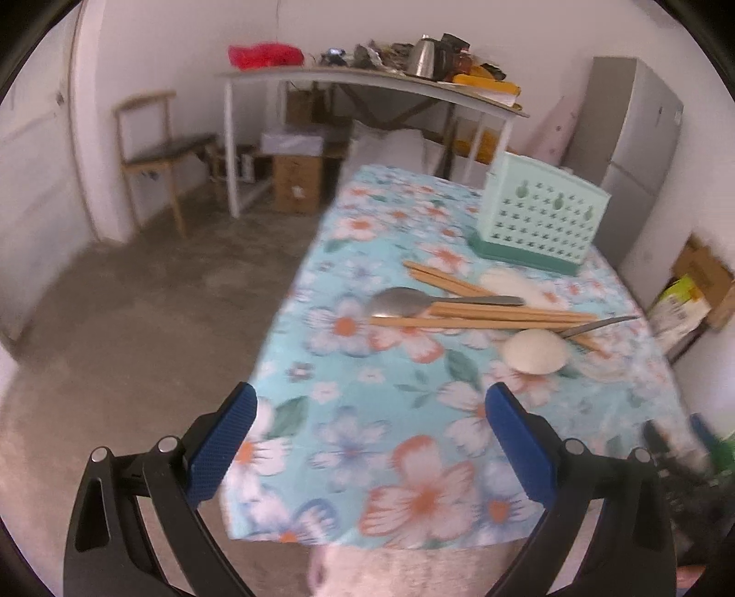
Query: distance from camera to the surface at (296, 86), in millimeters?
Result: 1341 mm
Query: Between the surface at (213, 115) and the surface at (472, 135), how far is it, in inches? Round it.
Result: 70 in
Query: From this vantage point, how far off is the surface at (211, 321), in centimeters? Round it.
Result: 79 cm
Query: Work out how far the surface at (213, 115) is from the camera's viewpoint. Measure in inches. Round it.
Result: 51 in
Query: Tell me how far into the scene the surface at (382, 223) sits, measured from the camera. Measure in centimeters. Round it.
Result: 33 cm
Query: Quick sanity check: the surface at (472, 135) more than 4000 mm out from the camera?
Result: no
